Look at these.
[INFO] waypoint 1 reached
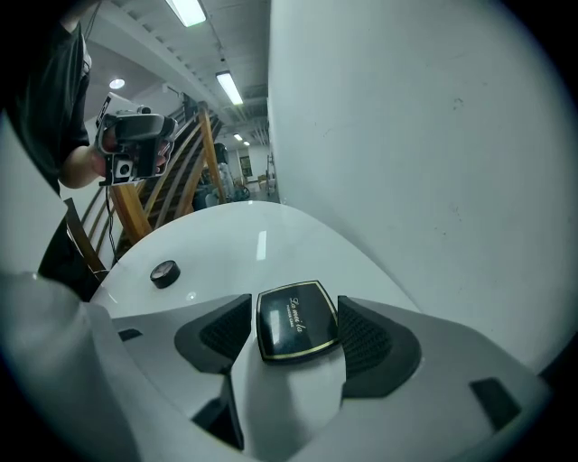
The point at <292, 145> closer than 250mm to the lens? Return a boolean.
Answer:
false
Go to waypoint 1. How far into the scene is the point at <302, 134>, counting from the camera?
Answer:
421mm
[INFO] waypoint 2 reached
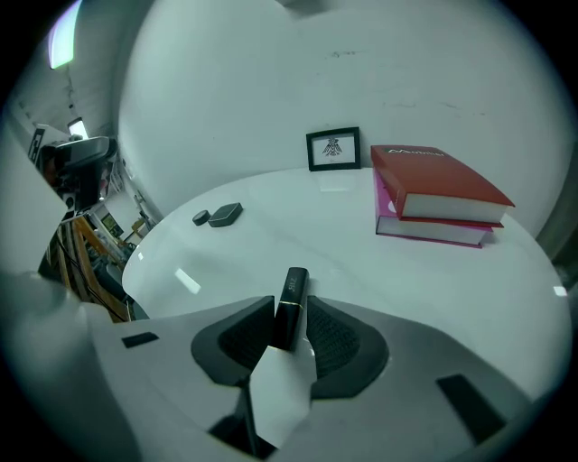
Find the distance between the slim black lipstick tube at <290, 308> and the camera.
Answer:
111mm
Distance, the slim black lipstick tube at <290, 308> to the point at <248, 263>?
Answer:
93mm
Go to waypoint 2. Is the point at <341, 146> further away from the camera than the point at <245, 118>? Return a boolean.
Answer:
false
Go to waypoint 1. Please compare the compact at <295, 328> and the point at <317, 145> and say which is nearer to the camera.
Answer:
the compact at <295, 328>
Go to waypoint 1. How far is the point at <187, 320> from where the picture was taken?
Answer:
48mm
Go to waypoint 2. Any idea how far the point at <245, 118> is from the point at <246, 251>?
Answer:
496mm
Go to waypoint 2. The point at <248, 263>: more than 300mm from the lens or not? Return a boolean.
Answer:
false
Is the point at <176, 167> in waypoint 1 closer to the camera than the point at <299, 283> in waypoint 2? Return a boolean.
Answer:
false
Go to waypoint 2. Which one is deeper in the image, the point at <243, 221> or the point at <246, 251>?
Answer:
the point at <243, 221>
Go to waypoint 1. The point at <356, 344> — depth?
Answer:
60mm
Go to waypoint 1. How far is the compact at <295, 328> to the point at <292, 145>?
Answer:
736mm
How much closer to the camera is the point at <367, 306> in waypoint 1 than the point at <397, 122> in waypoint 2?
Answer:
169mm
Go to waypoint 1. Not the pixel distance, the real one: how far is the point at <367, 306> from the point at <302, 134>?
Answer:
520mm
